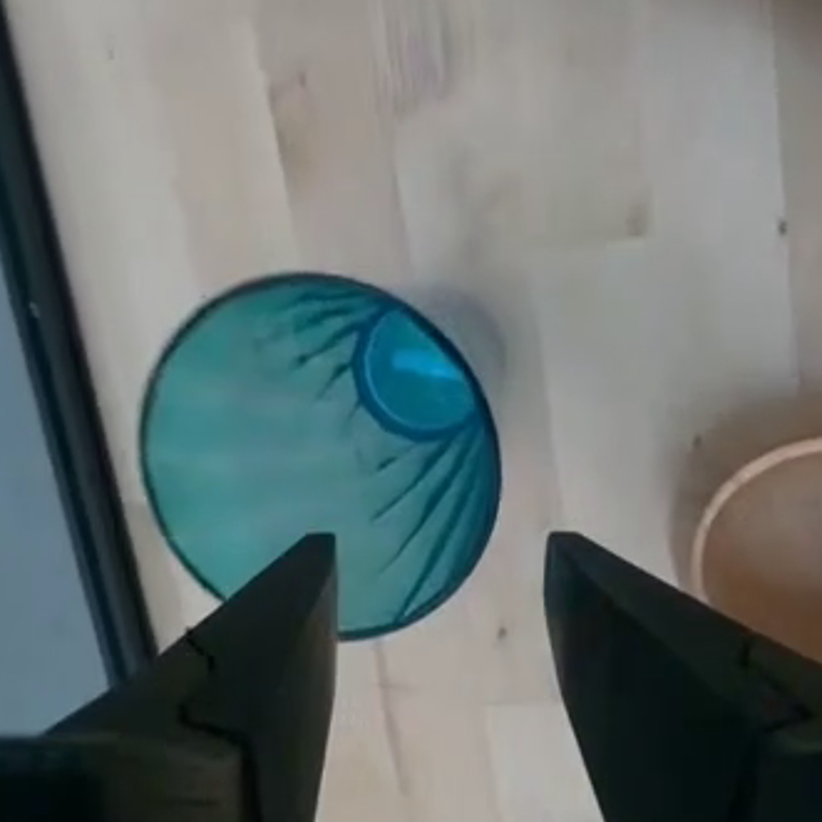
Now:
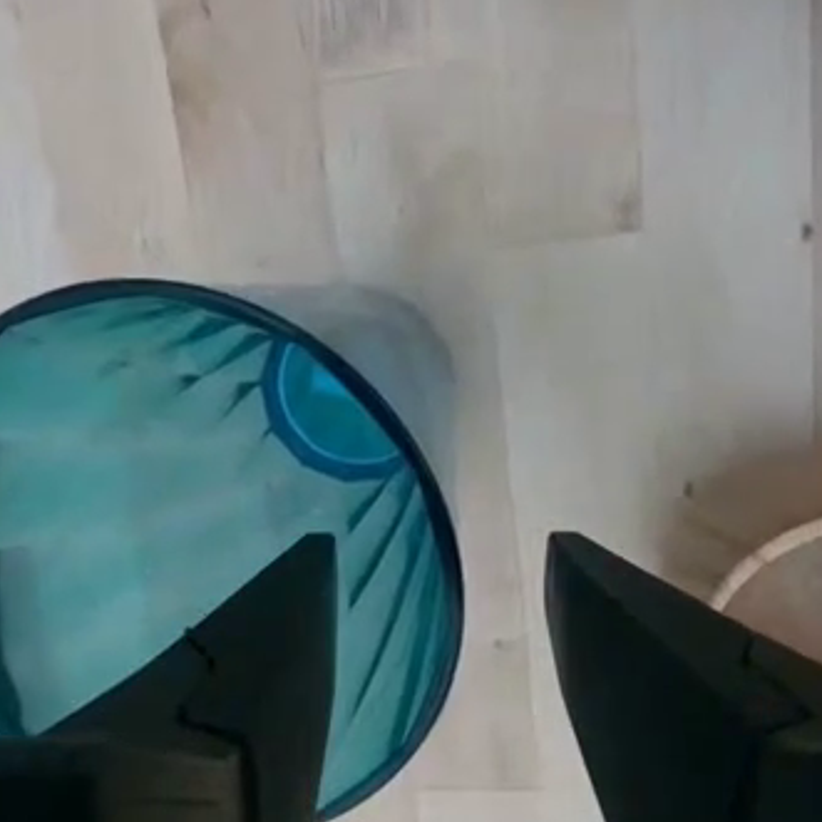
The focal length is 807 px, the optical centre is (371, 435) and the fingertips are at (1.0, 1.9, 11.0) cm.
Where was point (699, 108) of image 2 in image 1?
[691, 137]
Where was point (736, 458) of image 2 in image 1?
[732, 410]
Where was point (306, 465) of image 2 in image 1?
[387, 430]
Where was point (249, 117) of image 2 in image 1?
[338, 162]
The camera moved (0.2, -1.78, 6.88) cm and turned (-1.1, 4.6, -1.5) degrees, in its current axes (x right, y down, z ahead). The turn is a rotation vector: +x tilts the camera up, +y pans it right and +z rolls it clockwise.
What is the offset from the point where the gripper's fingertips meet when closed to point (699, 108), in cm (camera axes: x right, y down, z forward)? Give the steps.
Same point in image 1: (691, 137)
Lens distortion: small
With the camera's turn undone = (691, 137) rotated by (1.1, -4.6, 1.5) degrees = (628, 135)
Disparity in x = 628 - 699 = -71 px
Pixels from centre = 628 - 371 = 257 px
Depth = (focal length * move right - pixels from centre * move ahead) / disparity = (807 * 0.2 - 257 * 6.88) / (-71) = (161.4 - 1768.16) / (-71) = -1606.76 / (-71) = 22.6 cm
Right of the camera = (x - centre x) * depth / focal length = (699 - 371) * 22.6 / 807 = 9.2 cm
Down from the camera = (y - centre y) * depth / focal length = (108 - 435) * 22.6 / 807 = -9.2 cm
From the fingertips = (right, down, depth) - fingertips = (9.2, -9.2, 22.6) - (1.0, 1.9, 11.0) = (8.2, -11.1, 11.6) cm
Would closing now pinch that exact spot? no
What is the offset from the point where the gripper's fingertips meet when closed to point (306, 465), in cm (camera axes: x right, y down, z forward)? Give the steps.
Same point in image 1: (387, 430)
Lens distortion: small
With the camera's turn undone = (387, 430) rotated by (1.1, -4.6, 1.5) degrees = (322, 414)
Disparity in y = 414 - 465 = -51 px
Pixels from centre = 414 - 435 = -21 px
Depth = (focal length * move down - pixels from centre * move ahead) / disparity = (807 * (-1.78) - (-21) * 6.88) / (-51) = (-1436.46 - (-144.48)) / (-51) = -1291.98 / (-51) = 25.3 cm
Right of the camera = (x - centre x) * depth / focal length = (306 - 371) * 25.3 / 807 = -2.0 cm
Down from the camera = (y - centre y) * depth / focal length = (465 - 435) * 25.3 / 807 = 0.9 cm
From the fingertips = (right, down, depth) - fingertips = (-2.0, 0.9, 25.3) - (1.0, 1.9, 11.0) = (-3.0, -1.0, 14.3) cm
Would closing now pinch that exact spot? no
